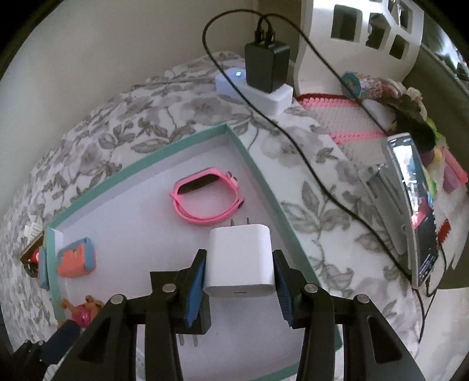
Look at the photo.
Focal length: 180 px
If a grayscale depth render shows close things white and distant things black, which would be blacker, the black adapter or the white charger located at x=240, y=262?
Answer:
the black adapter
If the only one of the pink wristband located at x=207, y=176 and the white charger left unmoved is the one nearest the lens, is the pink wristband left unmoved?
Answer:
no
